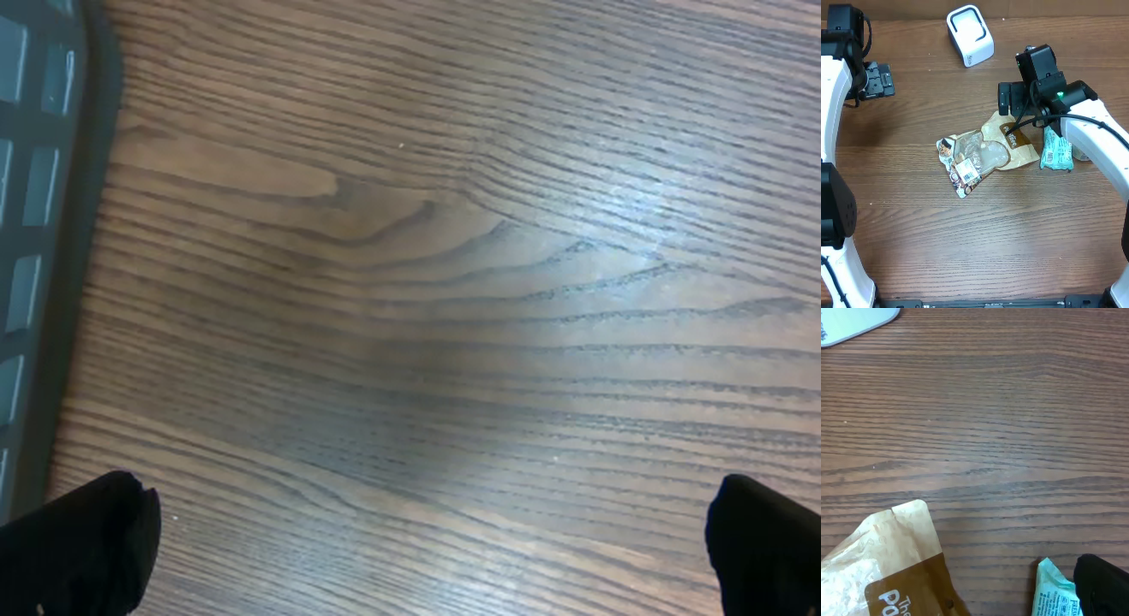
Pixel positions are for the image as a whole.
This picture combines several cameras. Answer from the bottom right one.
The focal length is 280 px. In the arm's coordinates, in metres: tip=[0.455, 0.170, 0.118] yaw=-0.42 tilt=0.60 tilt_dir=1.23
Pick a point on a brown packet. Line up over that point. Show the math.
Brown packet: at (890, 569)
Going straight down, the gripper lands at: (948, 537)
Error right in the picture: about -0.039 m
Error up in the picture: about -0.020 m
Picture right, in the arm's axes = (cos(yaw), sin(yaw)) = (cos(-0.42), sin(-0.42)) = (0.913, -0.408)
Picture up, in the arm's axes = (-sin(yaw), cos(yaw)) = (0.408, 0.913)
Move = error right * picture right + error up * picture up = -0.039 * (0.913, -0.408) + (-0.020) * (0.408, 0.913) = (-0.044, -0.002) m
New position = tip + move = (0.455, 0.170) + (-0.044, -0.002) = (0.411, 0.168) m
Distance to move = sqrt((-0.044)^2 + (-0.002)^2) = 0.044 m
Lined up before the move (within 0.02 m)? 0.044 >= 0.02, so no
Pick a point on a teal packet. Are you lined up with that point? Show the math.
Teal packet: at (1056, 600)
Going straight down, the gripper lands at: (948, 537)
Error right in the picture: about 0.070 m
Error up in the picture: about -0.036 m
Picture right, in the arm's axes = (cos(yaw), sin(yaw)) = (cos(-0.42), sin(-0.42)) = (0.913, -0.408)
Picture up, in the arm's axes = (-sin(yaw), cos(yaw)) = (0.408, 0.913)
Move = error right * picture right + error up * picture up = 0.070 * (0.913, -0.408) + (-0.036) * (0.408, 0.913) = (0.049, -0.061) m
New position = tip + move = (0.455, 0.170) + (0.049, -0.061) = (0.504, 0.109) m
Distance to move = sqrt(0.049^2 + (-0.061)^2) = 0.078 m
Lined up (within 0.02 m)? 0.078 >= 0.02, so no
